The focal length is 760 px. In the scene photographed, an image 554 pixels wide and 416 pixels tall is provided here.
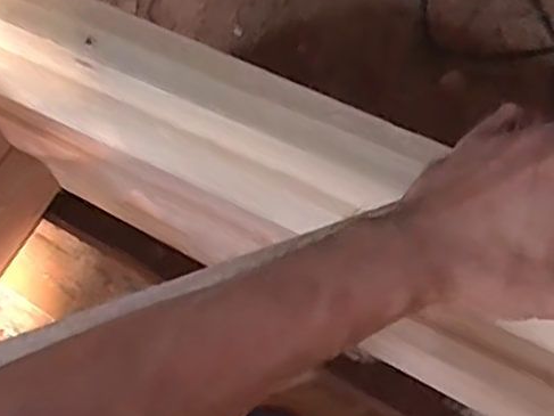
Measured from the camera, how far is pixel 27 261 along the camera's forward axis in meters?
0.753

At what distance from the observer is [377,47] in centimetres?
86.7

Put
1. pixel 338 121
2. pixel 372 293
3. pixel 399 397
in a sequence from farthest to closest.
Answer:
pixel 399 397
pixel 338 121
pixel 372 293

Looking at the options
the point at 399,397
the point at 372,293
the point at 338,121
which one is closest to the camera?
the point at 372,293

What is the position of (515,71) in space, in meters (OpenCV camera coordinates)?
(0.270, -0.155, 0.845)

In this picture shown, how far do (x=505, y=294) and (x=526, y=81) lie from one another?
56.0 cm

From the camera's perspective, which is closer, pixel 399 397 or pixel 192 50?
pixel 192 50

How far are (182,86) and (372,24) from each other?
49.3 cm

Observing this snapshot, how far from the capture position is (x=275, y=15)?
2.934 feet

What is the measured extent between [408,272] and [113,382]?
130mm

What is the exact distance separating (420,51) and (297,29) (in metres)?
0.148

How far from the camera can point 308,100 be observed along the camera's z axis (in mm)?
426

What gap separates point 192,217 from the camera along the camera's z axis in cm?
58.6

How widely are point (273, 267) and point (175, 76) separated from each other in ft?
0.499

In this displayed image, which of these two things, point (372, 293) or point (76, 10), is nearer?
point (372, 293)

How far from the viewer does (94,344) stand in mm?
313

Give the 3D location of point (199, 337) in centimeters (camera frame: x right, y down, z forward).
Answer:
(-3.1, 5.1, 31.4)

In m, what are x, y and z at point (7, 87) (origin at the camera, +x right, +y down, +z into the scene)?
(-0.195, -0.088, 0.544)

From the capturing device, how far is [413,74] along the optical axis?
85.1 cm

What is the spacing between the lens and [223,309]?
12.72 inches

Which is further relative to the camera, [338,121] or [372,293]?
[338,121]

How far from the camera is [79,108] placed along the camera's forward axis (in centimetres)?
52.5

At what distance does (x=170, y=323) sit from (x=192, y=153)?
0.587 ft
